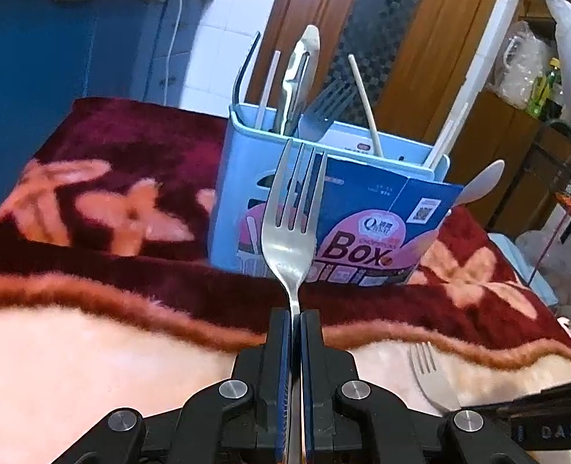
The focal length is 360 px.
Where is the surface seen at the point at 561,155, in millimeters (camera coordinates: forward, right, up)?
(621, 623, 170)

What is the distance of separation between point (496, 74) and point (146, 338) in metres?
1.424

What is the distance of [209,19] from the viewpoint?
4.317 ft

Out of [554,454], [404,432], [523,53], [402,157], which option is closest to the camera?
[404,432]

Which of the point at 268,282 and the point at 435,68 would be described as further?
the point at 435,68

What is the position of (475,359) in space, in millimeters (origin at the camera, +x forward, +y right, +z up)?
(250, 153, -105)

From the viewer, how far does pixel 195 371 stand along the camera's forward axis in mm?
184

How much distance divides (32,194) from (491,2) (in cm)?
166.8

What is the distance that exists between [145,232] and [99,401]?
0.515 feet

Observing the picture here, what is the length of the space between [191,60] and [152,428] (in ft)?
5.298

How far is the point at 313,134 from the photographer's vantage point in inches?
10.69

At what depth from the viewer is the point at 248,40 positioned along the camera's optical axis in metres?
1.358

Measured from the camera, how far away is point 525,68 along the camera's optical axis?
992 millimetres

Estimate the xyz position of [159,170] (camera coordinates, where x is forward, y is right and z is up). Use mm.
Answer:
(339, -126, 61)

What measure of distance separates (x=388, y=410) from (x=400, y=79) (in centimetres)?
153.5

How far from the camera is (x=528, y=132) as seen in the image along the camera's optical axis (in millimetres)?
856

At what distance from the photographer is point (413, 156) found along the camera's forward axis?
303 millimetres

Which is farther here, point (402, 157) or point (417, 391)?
point (402, 157)

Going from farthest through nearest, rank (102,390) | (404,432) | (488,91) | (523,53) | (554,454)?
(488,91), (523,53), (554,454), (102,390), (404,432)

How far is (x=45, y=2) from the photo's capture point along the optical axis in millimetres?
463

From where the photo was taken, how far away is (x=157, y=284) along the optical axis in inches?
8.87

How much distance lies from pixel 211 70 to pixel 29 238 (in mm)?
1405
